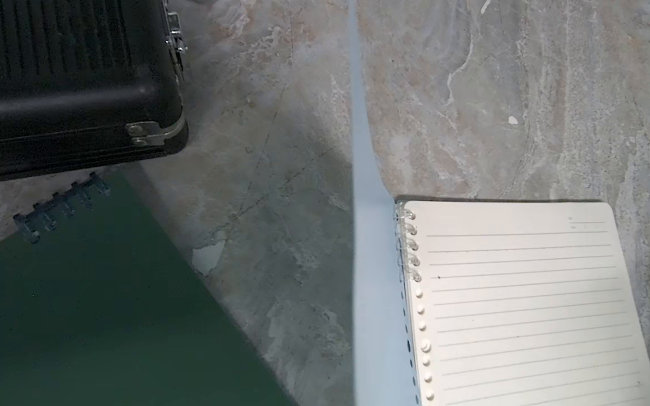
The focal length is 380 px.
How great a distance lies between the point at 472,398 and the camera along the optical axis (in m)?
0.221

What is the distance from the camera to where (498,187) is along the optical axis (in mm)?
269

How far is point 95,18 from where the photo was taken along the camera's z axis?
0.189 meters

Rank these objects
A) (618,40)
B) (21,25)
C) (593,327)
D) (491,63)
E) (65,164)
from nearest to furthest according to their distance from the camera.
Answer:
(21,25) < (65,164) < (593,327) < (491,63) < (618,40)

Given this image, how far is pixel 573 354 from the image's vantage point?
0.240 meters

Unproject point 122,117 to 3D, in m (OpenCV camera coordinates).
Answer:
(-0.092, -0.036, 0.188)

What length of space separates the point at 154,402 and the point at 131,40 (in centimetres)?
16.4

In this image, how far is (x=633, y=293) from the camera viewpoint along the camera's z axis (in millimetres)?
262

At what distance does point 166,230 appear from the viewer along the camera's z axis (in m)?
0.225

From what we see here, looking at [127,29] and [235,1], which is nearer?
[127,29]

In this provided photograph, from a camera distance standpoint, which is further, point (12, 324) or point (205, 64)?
point (205, 64)

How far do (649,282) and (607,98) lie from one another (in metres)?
0.151

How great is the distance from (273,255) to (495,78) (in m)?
0.220

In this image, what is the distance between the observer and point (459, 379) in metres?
0.223

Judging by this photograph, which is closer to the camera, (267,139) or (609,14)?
(267,139)

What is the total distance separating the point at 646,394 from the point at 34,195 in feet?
1.323

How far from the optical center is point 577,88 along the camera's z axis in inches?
12.33

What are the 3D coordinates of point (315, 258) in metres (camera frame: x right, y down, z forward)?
(-0.005, 0.032, 0.232)

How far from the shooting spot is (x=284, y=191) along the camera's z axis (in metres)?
0.242

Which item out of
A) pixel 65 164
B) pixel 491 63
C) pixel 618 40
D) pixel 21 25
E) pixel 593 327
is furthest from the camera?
pixel 618 40

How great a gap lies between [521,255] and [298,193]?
0.528ft

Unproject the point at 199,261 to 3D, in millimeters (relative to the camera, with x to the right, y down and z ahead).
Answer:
(-70, 32, 222)

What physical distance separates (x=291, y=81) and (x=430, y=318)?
6.84 inches
